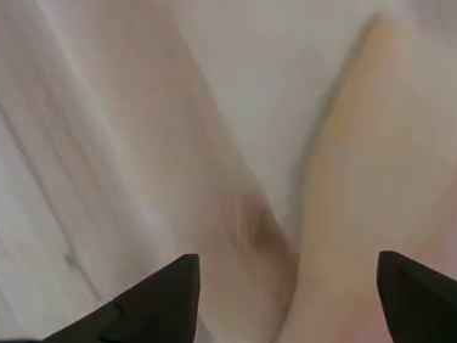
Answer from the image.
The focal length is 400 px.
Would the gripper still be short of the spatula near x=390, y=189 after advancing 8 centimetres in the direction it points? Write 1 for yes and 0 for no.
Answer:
0
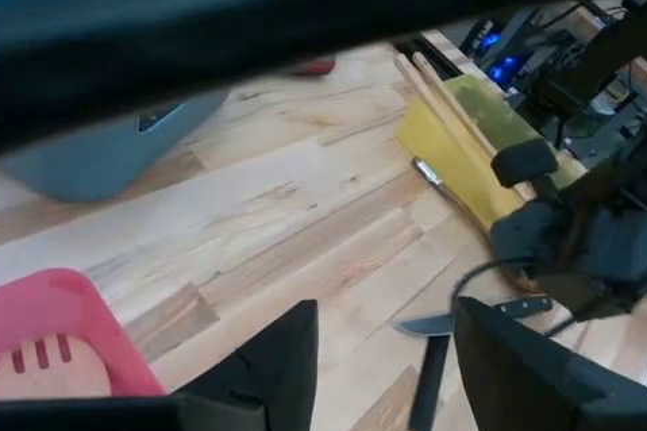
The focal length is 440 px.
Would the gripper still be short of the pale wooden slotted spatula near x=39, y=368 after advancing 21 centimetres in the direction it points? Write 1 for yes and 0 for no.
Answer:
0
